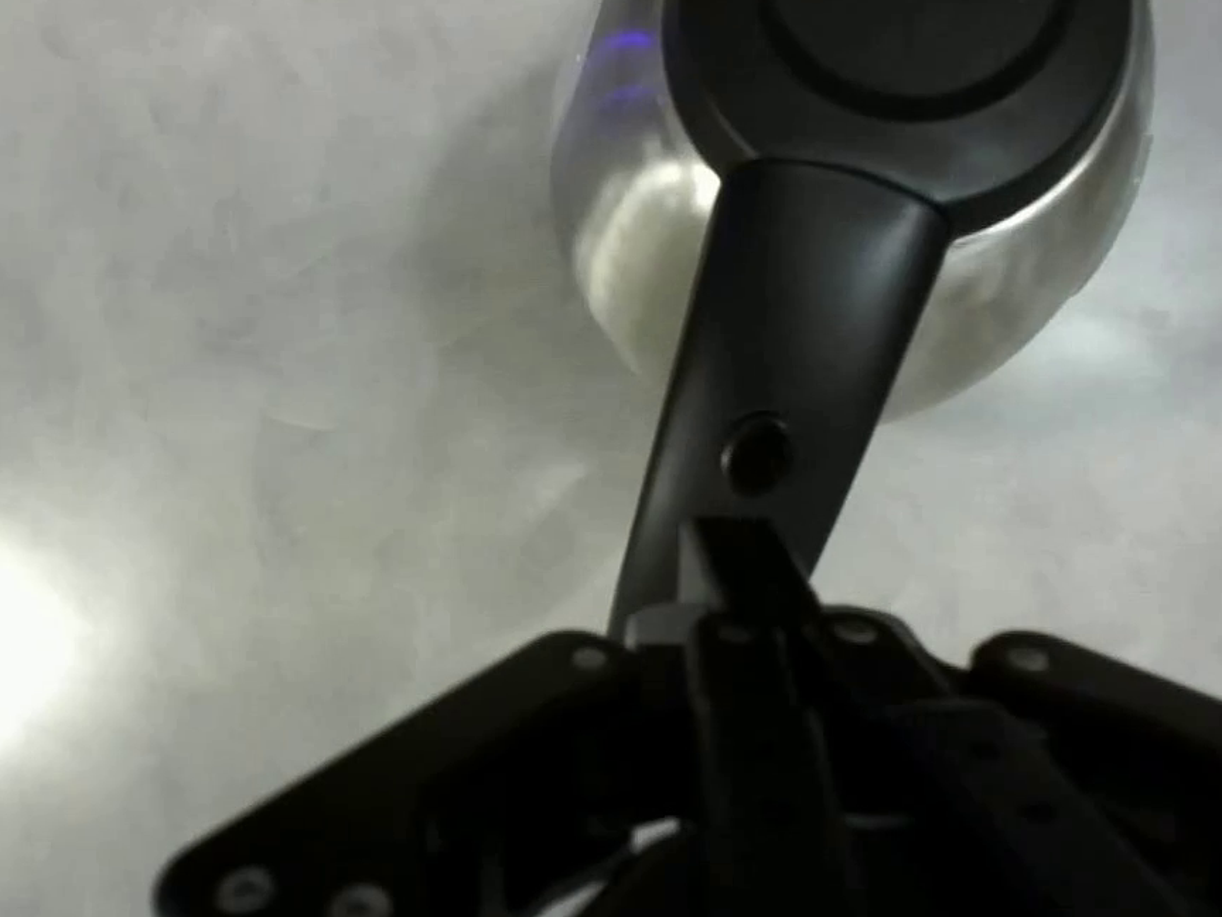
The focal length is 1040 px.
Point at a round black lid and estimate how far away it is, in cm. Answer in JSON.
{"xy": [920, 72], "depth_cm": 18.8}
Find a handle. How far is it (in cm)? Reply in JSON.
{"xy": [825, 249], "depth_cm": 18.8}
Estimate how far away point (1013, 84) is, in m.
0.187
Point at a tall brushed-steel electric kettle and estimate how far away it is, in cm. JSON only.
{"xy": [850, 150], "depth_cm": 18.8}
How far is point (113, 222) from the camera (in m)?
0.440
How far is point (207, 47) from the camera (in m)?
0.428
